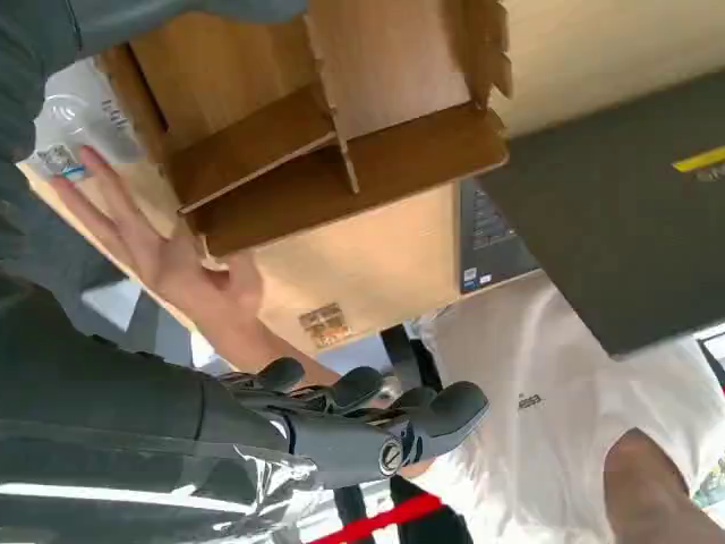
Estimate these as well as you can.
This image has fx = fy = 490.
Q1. Compute the depth of pixel (99, 193) in camera coordinates.
A1. 33.3 cm.

Q2. Does pixel (460, 288) fall at a range of less than 100 cm from the camera?
A2. Yes.

Q3. I'd like the distance from the camera to pixel (93, 206).
A3. 33.1 cm.

Q4. Let me know the depth of pixel (134, 194).
A4. 34.5 cm.

Q5. What is the Euclidean distance between pixel (93, 206) and pixel (134, 194)?
A5. 2.8 cm.

